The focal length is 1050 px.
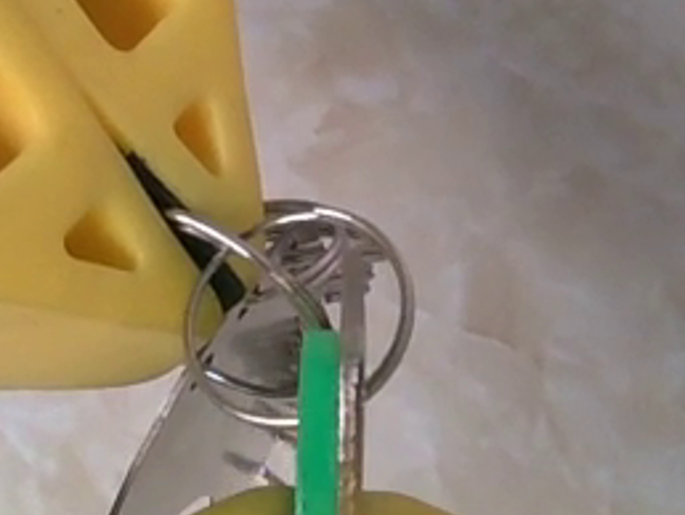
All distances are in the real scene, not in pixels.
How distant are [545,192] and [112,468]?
0.19 meters

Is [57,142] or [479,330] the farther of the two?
[479,330]

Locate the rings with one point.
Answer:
(298,290)

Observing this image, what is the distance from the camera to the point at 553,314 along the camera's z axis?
389 mm

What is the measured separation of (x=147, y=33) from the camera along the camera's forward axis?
8.8 cm

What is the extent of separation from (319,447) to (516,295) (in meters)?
0.33

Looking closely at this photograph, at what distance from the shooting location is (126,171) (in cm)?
7.9

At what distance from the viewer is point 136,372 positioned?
0.300 ft

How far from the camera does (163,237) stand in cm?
8.1

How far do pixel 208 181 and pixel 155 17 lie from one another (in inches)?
0.60

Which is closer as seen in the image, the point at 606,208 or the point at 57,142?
the point at 57,142

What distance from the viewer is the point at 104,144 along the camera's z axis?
78 millimetres

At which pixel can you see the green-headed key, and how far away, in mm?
[319,439], 70 mm

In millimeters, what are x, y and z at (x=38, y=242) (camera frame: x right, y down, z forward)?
(-21, -1, 73)

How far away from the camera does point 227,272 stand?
86 millimetres

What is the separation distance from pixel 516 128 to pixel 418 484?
148 millimetres

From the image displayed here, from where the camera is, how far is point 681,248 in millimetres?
407

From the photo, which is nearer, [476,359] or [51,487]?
[51,487]

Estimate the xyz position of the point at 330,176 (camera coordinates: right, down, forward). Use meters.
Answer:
(-0.005, -0.032, 0.401)
